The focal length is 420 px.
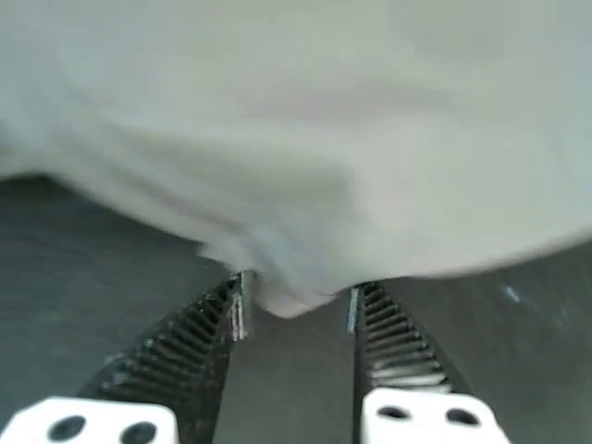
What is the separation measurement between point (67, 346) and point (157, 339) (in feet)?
0.238

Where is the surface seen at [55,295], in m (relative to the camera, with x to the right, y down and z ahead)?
(-0.082, 0.028, 0.149)

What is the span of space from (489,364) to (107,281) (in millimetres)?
145

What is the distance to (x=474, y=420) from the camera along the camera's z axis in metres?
0.086

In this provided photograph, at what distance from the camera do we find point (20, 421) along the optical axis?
8.0 cm

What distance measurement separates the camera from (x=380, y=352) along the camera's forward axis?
4.21 inches

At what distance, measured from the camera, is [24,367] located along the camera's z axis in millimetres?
163

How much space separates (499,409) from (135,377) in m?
0.149

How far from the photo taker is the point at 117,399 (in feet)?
0.290

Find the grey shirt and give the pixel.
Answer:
(296, 138)

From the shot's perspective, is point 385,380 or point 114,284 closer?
point 385,380

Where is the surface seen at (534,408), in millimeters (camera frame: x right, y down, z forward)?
(101, 78, 172)

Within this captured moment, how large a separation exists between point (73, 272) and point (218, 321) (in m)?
0.062

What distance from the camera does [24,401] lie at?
6.68 inches

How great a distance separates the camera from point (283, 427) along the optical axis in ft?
0.569

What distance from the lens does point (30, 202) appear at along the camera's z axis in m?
0.139

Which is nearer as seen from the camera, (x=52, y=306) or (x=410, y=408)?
(x=410, y=408)
